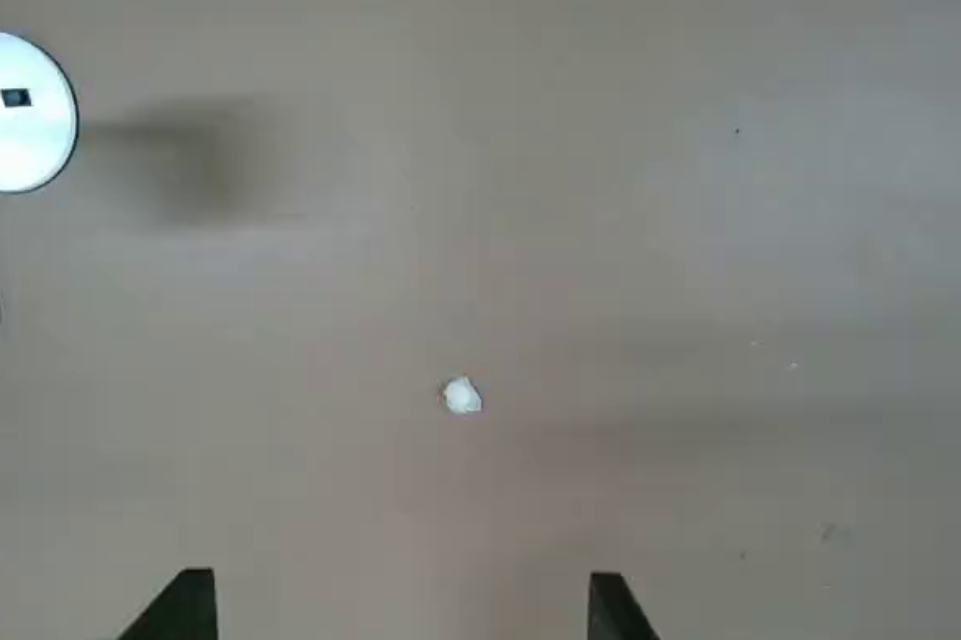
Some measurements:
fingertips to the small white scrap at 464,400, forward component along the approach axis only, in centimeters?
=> 45 cm
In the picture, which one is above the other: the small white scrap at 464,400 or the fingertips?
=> the small white scrap at 464,400
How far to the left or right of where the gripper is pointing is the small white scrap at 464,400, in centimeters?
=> right by 2 cm
